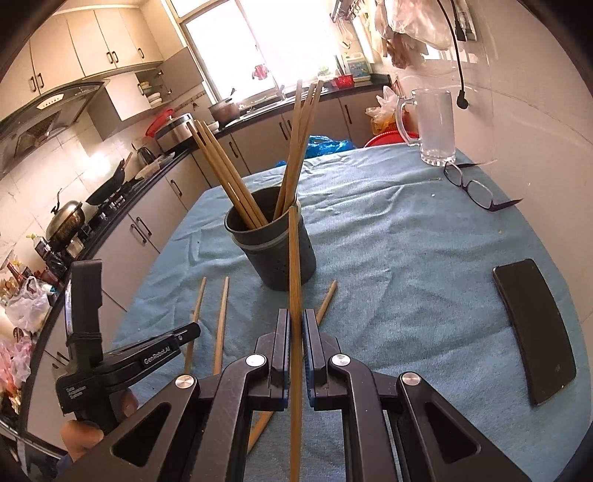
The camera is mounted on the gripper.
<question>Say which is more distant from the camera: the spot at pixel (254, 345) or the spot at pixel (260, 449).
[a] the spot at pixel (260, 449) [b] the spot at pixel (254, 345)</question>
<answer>[b]</answer>
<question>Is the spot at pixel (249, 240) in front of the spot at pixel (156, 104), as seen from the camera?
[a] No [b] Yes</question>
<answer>[b]</answer>
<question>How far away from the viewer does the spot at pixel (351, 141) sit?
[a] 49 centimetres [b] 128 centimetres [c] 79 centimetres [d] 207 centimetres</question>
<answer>[b]</answer>
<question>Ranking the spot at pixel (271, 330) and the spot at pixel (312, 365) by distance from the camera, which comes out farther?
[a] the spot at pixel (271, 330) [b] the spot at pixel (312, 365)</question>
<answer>[a]</answer>
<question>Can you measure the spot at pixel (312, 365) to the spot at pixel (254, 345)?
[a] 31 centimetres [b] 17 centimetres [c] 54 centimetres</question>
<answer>[b]</answer>
